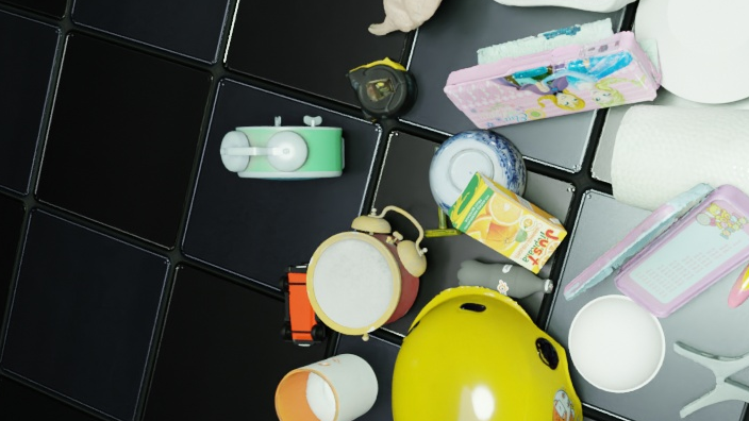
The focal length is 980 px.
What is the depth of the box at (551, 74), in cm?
105.2
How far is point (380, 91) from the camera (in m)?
1.131
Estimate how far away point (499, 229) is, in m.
1.058
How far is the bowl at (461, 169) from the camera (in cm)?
110.5
